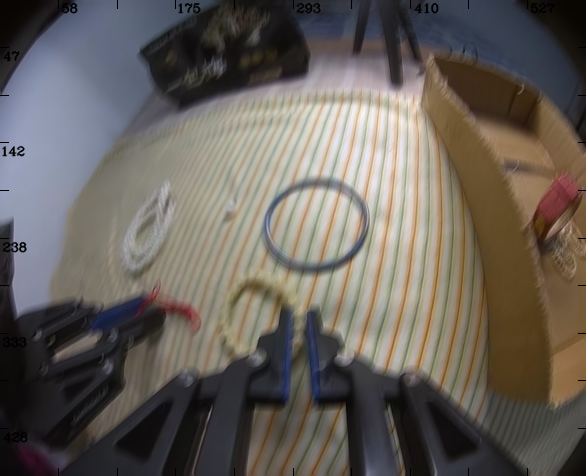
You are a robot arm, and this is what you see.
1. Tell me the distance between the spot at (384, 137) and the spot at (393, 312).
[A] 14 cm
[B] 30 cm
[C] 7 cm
A
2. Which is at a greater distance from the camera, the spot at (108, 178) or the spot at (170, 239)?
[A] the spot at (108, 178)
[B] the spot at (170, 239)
A
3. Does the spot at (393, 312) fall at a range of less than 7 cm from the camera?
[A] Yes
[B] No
B
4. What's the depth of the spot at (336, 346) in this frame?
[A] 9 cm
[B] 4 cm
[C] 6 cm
A
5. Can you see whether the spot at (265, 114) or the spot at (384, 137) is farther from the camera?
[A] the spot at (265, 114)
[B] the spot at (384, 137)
A
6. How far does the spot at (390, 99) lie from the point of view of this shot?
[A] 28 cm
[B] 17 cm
B
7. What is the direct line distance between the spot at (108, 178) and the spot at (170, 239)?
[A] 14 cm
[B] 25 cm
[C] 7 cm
B
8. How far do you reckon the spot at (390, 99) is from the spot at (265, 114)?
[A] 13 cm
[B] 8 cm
A
